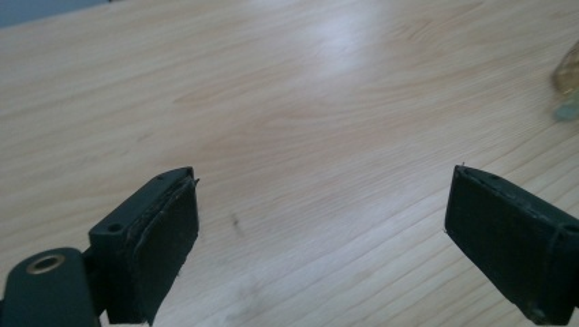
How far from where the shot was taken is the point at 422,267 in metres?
0.16

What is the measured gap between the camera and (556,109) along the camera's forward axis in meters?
0.22

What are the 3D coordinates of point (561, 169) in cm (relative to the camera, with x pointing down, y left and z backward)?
(0.4, -18.1, -19.5)

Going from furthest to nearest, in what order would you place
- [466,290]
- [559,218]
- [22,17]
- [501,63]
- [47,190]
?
[22,17] → [501,63] → [47,190] → [466,290] → [559,218]

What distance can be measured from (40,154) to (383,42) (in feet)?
0.96

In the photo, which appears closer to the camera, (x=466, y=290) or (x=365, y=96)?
(x=466, y=290)

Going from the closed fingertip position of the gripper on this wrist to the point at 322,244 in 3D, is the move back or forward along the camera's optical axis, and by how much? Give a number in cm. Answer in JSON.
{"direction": "forward", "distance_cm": 5.9}

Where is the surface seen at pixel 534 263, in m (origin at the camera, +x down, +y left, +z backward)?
(0.022, -0.055, -0.066)

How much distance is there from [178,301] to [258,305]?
4.3 centimetres

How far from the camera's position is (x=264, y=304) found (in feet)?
0.51

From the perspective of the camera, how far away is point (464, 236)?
0.09m

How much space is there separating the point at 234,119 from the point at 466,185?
0.17 metres

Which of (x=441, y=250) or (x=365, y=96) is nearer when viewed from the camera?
(x=441, y=250)

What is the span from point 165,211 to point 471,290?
162mm

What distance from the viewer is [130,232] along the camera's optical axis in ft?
0.20

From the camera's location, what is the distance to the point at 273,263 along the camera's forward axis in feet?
0.55

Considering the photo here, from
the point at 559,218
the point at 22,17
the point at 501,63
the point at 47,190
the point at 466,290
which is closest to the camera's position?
the point at 559,218

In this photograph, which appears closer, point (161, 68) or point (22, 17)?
point (161, 68)

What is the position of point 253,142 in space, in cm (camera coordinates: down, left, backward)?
(-1.5, 2.6, -21.5)

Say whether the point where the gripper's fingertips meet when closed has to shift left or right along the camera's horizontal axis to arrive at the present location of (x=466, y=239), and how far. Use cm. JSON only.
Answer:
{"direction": "right", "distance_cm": 4.2}

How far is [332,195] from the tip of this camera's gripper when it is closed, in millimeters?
79

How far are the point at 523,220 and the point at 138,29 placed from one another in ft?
1.12

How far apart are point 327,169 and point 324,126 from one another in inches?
1.51

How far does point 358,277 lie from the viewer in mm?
162

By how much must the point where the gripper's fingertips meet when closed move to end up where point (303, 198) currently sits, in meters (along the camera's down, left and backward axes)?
(0.015, 0.001, -0.076)

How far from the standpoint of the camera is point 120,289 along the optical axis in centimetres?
6.3

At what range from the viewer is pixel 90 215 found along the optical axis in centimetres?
18.6
